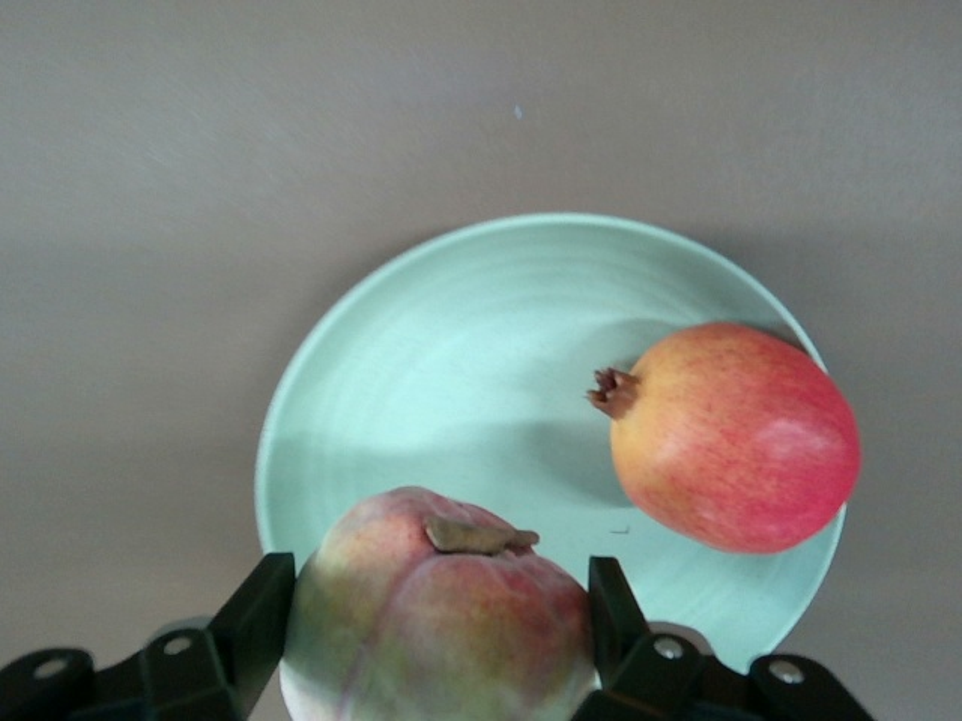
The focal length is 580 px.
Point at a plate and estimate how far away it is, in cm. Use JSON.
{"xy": [442, 379], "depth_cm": 22.5}
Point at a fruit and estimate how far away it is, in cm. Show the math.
Pixel: (737, 451)
Endpoints: (678, 331), (787, 549)
Apparent size = sqrt((787 - 678)^2 + (549 - 331)^2) = 244 px
Physical size: about 7.4 cm
Depth = focal length * physical size / apparent size = 580 * 7.4 / 244 = 17.6 cm
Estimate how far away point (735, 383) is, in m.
0.167
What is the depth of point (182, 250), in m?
0.220
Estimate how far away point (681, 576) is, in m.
0.247
